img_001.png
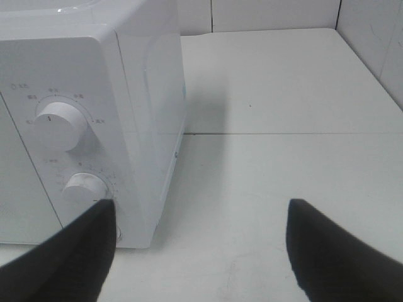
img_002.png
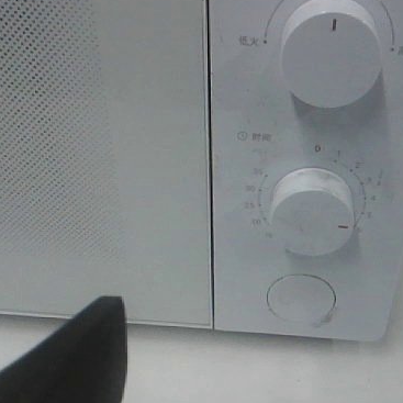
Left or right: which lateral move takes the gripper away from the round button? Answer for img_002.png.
left
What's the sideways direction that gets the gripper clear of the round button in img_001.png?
right
